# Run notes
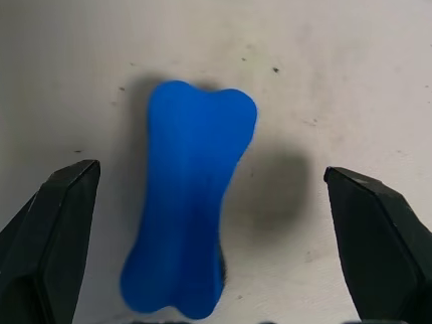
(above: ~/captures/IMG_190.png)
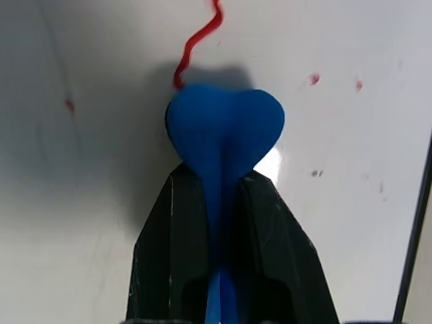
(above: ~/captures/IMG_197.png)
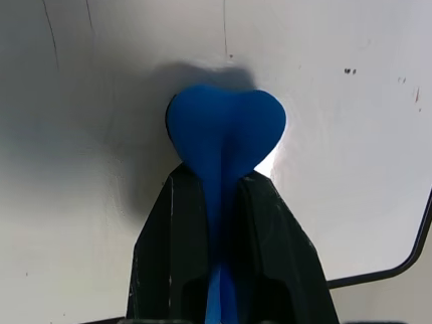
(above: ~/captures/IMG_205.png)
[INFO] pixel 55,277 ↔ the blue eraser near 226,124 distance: 73 millimeters
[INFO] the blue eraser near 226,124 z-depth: 107 millimeters
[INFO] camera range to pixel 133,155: 112 millimeters
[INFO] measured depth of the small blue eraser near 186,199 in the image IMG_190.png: 126 millimeters
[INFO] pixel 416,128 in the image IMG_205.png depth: 138 millimeters
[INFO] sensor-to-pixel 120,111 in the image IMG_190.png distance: 133 millimeters
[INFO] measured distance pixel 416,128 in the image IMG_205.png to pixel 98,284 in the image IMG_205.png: 119 millimeters
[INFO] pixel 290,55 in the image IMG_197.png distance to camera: 123 millimeters
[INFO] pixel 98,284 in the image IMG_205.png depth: 129 millimeters
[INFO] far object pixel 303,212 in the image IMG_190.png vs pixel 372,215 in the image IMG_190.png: Pixel 303,212 in the image IMG_190.png
